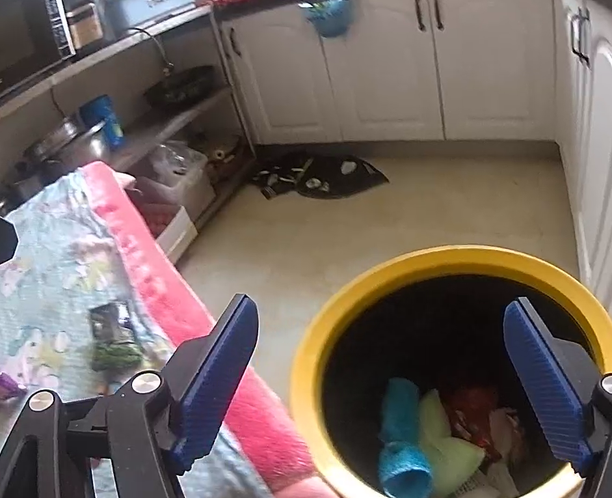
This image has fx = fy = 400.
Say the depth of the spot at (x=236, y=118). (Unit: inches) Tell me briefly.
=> Somewhere near 65.8 inches.
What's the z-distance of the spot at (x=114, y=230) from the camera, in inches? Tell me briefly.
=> That's 19.5 inches.
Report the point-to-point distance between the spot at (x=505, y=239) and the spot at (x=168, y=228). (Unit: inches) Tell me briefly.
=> It comes to 42.4 inches.
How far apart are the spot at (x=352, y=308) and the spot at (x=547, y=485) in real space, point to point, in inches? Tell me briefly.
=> It comes to 9.1 inches.
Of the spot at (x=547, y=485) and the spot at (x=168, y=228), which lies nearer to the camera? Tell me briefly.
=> Pretty sure it's the spot at (x=547, y=485).
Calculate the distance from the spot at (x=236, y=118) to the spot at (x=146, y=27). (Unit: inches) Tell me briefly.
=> 23.8 inches or so.
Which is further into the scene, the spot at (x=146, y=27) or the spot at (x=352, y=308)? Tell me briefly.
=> The spot at (x=146, y=27), it's more distant.
